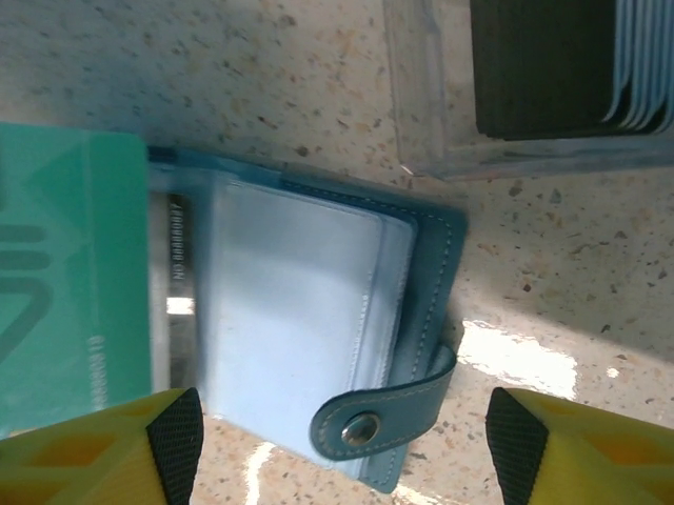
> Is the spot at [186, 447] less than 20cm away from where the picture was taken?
yes
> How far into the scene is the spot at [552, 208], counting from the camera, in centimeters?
about 10.6cm
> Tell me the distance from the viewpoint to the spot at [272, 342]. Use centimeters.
about 14.2cm
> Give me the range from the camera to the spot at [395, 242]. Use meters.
about 0.116m
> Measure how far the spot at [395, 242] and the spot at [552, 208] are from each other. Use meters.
about 0.041m
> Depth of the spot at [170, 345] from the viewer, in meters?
about 0.157m
